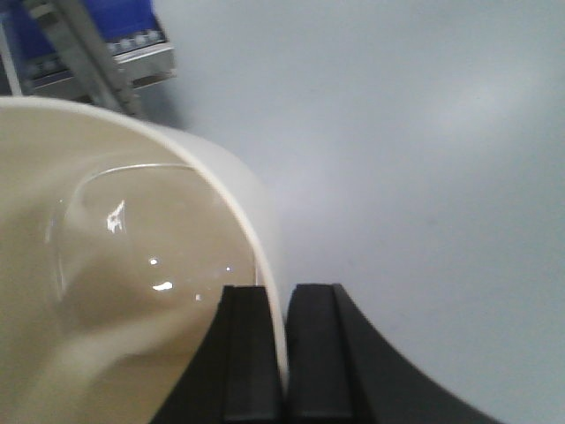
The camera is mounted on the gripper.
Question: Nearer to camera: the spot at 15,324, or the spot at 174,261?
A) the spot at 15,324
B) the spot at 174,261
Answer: A)

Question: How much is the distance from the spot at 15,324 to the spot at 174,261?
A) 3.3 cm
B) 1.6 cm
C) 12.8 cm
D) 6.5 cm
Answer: D)

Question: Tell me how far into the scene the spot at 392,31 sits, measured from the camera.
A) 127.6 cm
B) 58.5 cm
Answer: A)

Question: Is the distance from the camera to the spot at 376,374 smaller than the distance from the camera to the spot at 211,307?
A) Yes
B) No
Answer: A)

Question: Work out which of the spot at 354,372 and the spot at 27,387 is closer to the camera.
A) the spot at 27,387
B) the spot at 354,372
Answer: B)

